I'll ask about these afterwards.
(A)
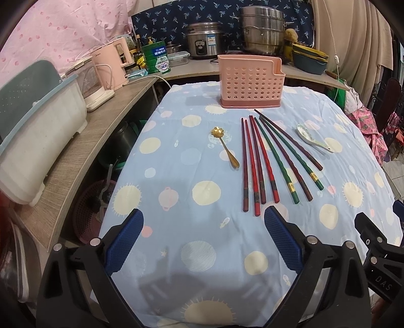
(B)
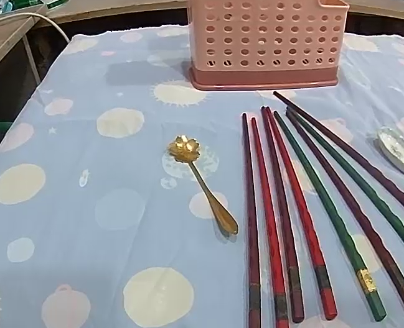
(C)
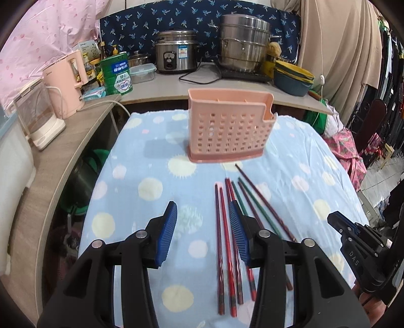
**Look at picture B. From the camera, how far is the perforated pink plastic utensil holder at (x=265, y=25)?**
400 mm

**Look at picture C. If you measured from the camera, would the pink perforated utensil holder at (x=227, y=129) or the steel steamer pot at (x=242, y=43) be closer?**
The pink perforated utensil holder

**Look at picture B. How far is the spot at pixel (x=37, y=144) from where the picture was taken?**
371 mm

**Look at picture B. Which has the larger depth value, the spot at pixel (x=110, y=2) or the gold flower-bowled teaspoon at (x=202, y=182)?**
The spot at pixel (x=110, y=2)

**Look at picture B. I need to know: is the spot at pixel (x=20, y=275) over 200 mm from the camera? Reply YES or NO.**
YES

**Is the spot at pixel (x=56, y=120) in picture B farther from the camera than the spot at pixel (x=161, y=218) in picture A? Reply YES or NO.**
YES

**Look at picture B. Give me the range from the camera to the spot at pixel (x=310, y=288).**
247 mm

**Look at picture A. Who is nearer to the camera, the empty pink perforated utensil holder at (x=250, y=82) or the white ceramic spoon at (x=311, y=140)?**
The white ceramic spoon

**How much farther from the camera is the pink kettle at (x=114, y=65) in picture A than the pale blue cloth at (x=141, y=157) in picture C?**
184 mm

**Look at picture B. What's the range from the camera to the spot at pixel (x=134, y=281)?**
252 mm

